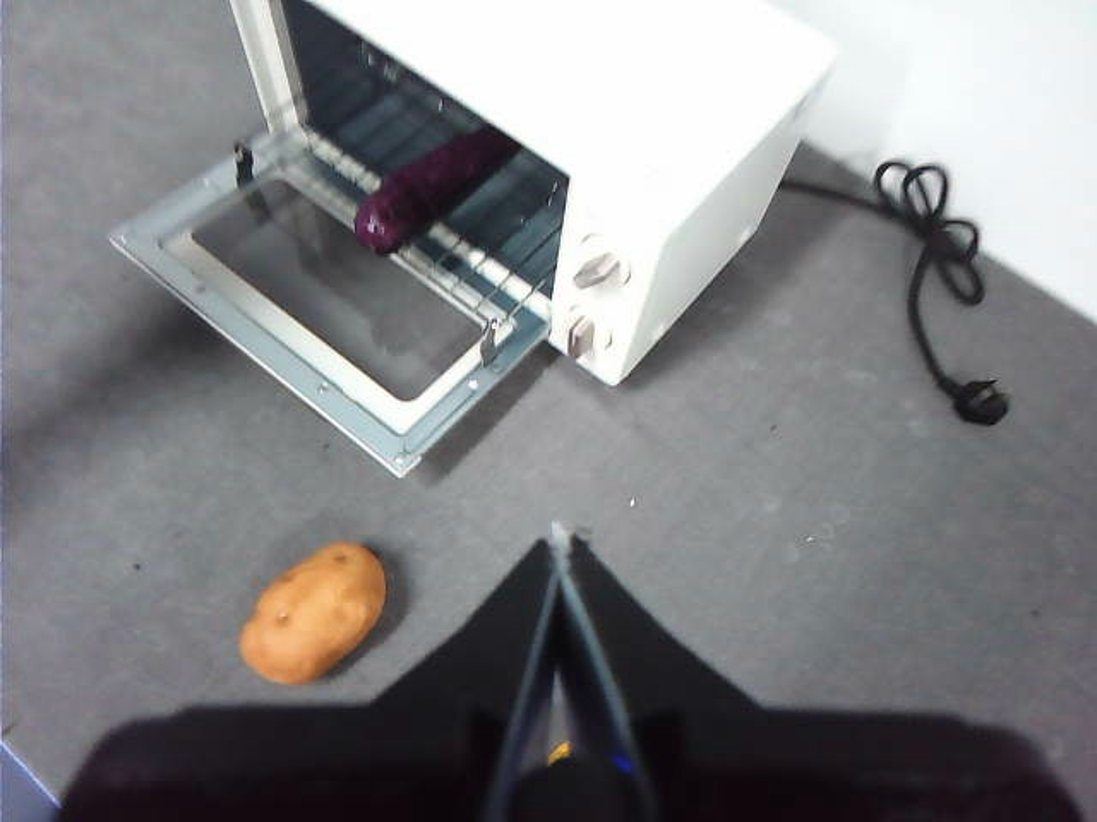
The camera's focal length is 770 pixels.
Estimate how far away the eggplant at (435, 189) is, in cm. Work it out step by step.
True span: about 4.0 cm
Opposite edges: (415, 162), (451, 210)
Span in the image = sqrt((451 - 415)^2 + (210 - 162)^2) = 60 px
Depth = focal length * true span / span in the image = 770 * 4.0 / 60 = 51.3 cm
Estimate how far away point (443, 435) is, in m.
0.525
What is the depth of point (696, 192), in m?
0.435
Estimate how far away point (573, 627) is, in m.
0.103
